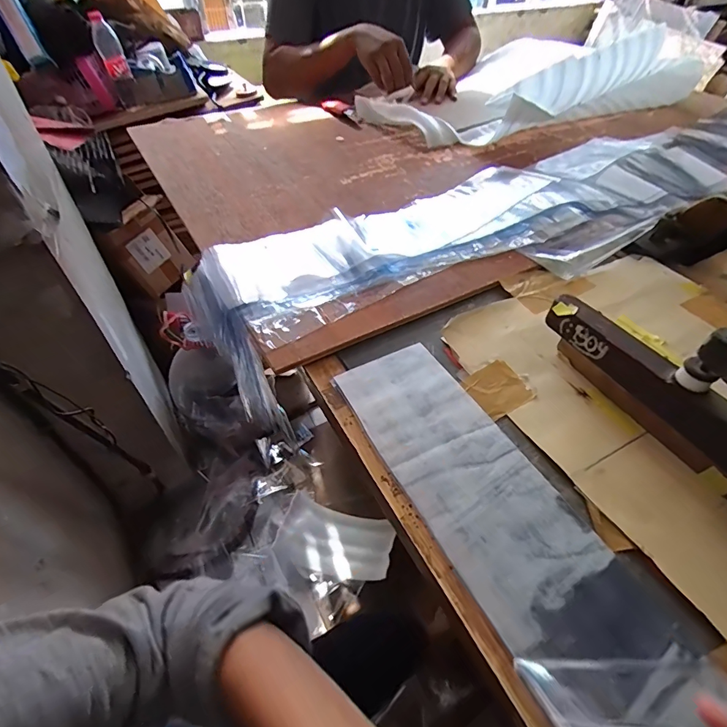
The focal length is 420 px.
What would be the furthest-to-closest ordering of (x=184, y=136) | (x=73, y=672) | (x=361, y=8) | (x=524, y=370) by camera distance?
(x=361, y=8) → (x=184, y=136) → (x=524, y=370) → (x=73, y=672)

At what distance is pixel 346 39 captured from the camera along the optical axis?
0.901m

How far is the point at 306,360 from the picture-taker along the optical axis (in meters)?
0.411

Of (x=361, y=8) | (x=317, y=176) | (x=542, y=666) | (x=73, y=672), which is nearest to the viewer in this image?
(x=73, y=672)

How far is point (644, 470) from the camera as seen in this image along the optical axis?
339mm

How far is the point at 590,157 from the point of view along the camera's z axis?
0.758 m

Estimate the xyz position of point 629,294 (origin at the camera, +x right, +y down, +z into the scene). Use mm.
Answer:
(310, -80, 492)

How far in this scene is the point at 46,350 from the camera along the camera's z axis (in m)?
0.771

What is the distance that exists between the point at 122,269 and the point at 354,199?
0.863m

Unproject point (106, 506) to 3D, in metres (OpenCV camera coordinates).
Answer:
(-0.628, 0.349, 1.017)

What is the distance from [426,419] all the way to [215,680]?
0.765 feet

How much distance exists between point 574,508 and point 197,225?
55.3cm

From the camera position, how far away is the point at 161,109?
1.257 m

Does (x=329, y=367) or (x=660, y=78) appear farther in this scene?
(x=660, y=78)

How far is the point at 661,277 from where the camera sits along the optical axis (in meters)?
0.505

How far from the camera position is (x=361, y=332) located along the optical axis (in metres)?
0.435

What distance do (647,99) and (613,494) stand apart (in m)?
0.942

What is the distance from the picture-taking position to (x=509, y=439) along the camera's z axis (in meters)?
0.357

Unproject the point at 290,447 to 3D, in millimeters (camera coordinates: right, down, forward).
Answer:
(-241, 276, 1370)

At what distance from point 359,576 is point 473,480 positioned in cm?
84.6

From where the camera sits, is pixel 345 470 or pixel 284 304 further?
pixel 345 470

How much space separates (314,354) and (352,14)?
42.17 inches

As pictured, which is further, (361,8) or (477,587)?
(361,8)
